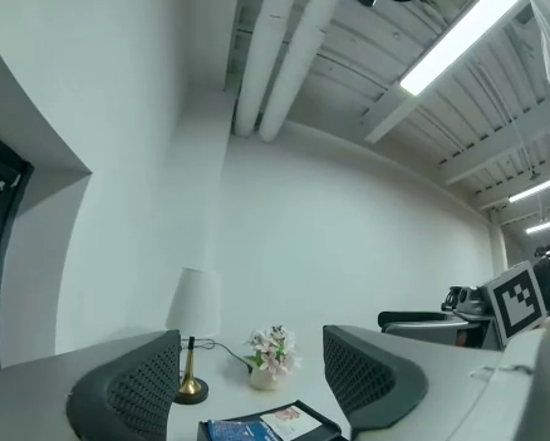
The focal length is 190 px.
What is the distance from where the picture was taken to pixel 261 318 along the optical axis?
1.168m

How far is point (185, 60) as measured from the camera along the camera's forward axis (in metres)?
0.975

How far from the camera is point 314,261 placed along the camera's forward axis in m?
1.415

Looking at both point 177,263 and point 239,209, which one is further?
point 239,209

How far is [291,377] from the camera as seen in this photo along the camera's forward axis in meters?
0.599

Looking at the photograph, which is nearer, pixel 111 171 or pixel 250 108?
pixel 111 171

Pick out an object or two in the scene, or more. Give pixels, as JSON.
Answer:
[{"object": "blue packet", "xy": [240, 436]}]

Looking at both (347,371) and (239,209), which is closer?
(347,371)

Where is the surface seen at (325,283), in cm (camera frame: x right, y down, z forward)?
(39.3, 47.2, 139.4)

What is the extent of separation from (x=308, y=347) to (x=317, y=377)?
0.665 metres

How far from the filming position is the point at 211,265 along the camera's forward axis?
1.124 m

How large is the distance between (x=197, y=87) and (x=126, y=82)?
1068mm

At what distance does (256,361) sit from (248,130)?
1.591 metres

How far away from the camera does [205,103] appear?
51.52 inches

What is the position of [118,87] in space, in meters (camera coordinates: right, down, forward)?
(-0.498, -0.457, 0.429)

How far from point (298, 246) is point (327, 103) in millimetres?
1487

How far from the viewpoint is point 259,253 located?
130.2 centimetres

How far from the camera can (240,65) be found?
57.12 inches
